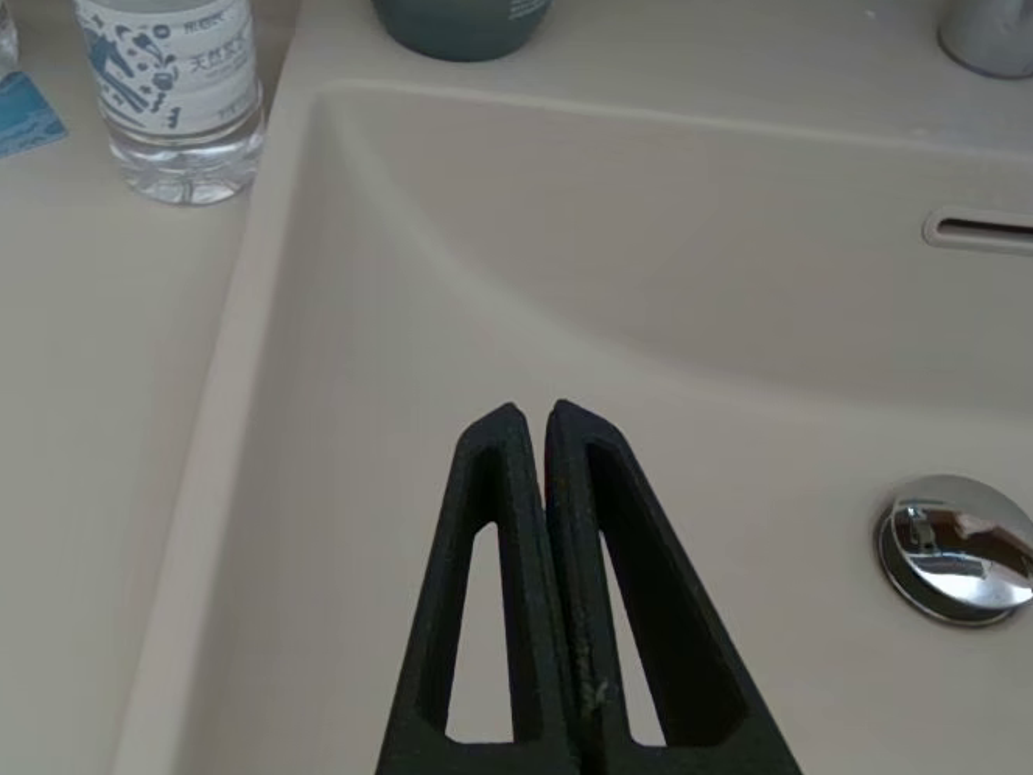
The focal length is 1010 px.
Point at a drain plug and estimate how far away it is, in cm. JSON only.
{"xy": [962, 548], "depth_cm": 42.5}
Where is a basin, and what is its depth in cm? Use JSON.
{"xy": [694, 298], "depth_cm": 45.0}
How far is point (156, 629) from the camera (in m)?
0.25
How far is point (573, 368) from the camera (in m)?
0.46
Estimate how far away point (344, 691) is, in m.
0.34
